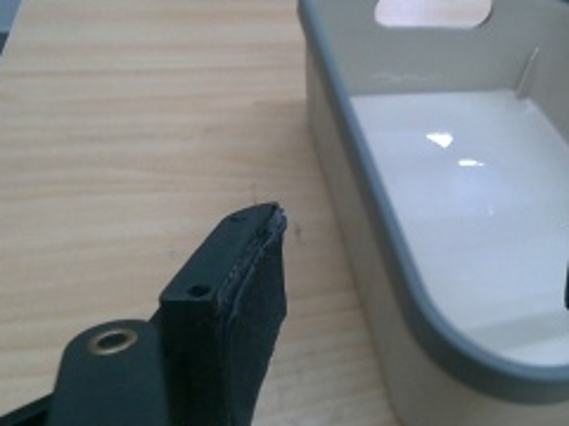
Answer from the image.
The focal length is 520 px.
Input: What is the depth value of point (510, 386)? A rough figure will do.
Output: 13 centimetres
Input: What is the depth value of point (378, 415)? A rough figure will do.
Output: 21 centimetres
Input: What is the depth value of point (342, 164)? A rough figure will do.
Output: 23 centimetres
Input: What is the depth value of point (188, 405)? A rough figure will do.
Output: 7 centimetres
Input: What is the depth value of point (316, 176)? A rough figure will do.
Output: 31 centimetres
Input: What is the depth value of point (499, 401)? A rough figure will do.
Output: 13 centimetres
